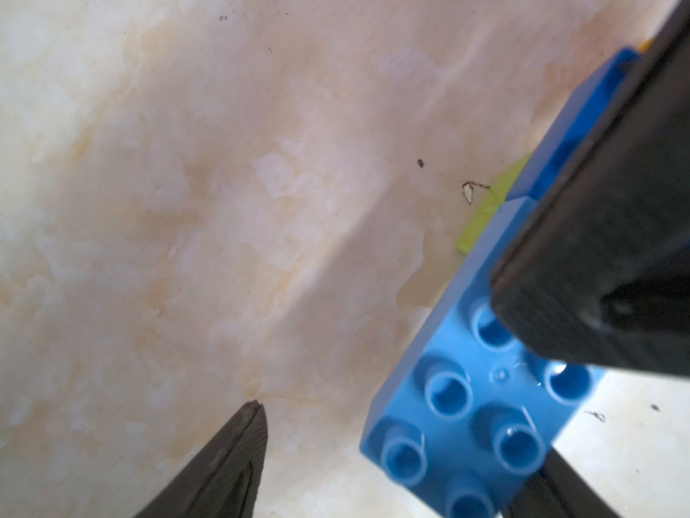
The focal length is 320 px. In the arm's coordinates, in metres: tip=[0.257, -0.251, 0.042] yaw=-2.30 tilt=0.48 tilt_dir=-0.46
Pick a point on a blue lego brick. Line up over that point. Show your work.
Blue lego brick: at (474, 404)
Where the gripper would land: (383, 375)
Gap right in the image ≈ 0.025 m
Gap up in the image ≈ 0.020 m, ignoring height (the point only appears below the landing spot because of the viewpoint)
Image right, in the arm's axes = (cos(yaw), sin(yaw)) = (cos(-2.30), sin(-2.30)) = (-0.666, -0.746)
Image up, in the arm's axes = (-sin(yaw), cos(yaw)) = (0.746, -0.666)
Move = gap right · image right + gap up · image up = 0.025 · (-0.666, -0.746) + 0.020 · (0.746, -0.666) = (-0.002, -0.032) m
Target = tip + move = (0.257, -0.251) + (-0.002, -0.032) = (0.255, -0.283) m
Distance to move = √((-0.002)² + (-0.032)²) = 0.032 m
Already lined up (within 0.02 m)? 0.032 ≥ 0.02, so no
